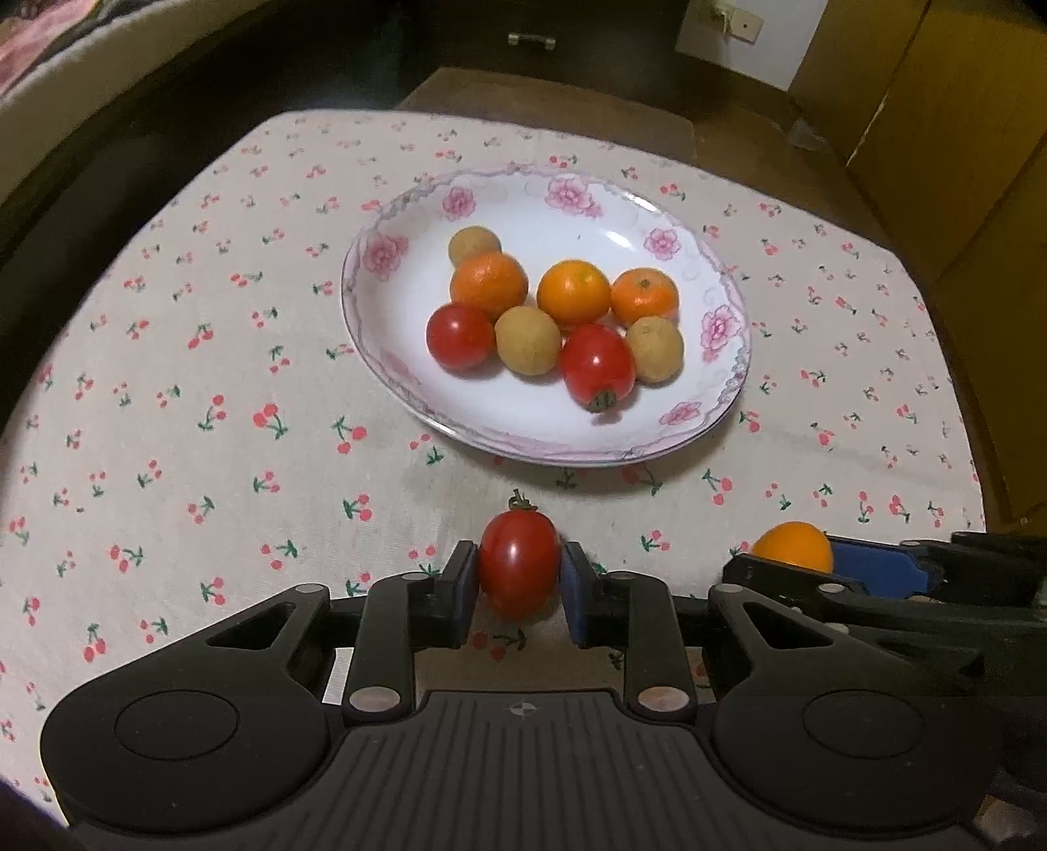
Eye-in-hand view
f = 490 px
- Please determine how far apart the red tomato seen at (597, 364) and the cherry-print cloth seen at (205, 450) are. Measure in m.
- 0.170m
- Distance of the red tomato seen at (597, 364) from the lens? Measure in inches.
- 7.4in
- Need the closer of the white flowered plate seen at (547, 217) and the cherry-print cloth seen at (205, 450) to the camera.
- the cherry-print cloth
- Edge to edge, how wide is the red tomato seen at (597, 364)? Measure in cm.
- 2.9cm
